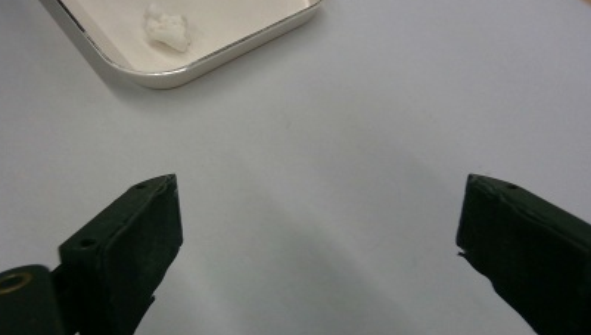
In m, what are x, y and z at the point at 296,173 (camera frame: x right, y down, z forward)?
(0.001, 0.003, 0.163)

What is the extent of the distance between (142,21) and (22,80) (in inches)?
2.80

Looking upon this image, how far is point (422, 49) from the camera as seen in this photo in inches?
8.82

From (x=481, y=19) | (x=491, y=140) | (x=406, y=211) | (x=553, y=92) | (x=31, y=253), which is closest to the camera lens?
(x=31, y=253)

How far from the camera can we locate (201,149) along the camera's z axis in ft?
0.525

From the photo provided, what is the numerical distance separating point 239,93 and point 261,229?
0.260 ft

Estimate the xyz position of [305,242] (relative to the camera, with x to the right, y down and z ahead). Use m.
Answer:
(0.005, 0.035, 0.148)

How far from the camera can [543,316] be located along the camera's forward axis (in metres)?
0.064

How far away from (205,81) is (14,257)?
0.118 metres

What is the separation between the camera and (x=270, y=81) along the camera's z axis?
18.8 centimetres

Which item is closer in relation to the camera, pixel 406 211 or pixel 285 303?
pixel 285 303

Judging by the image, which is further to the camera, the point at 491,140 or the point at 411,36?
the point at 411,36

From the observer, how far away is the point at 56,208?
13.6 centimetres

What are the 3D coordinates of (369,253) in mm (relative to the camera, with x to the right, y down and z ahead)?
(34, 40, 150)

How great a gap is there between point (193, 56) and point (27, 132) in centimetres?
9.1

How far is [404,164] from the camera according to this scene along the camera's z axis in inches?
6.96

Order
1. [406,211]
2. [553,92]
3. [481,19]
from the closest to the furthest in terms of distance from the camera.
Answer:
1. [406,211]
2. [553,92]
3. [481,19]

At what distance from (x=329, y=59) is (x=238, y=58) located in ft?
0.189

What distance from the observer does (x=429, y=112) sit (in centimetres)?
19.8

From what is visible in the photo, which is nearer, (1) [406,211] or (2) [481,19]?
(1) [406,211]

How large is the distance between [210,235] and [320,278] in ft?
0.172

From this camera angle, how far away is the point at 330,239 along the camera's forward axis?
0.150m

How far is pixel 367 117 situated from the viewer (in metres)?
0.188
